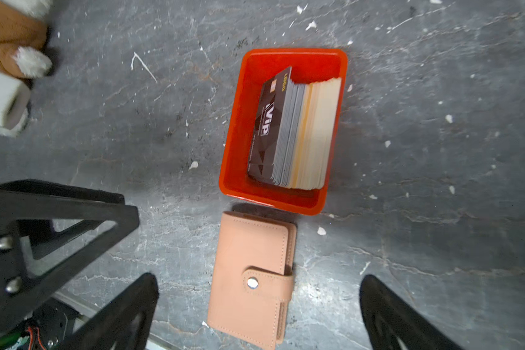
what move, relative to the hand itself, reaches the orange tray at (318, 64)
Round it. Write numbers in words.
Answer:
right by five centimetres / up by eight centimetres / forward by fourteen centimetres
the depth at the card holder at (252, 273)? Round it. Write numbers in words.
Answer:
twenty centimetres
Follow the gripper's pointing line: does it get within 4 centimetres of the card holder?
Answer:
nope
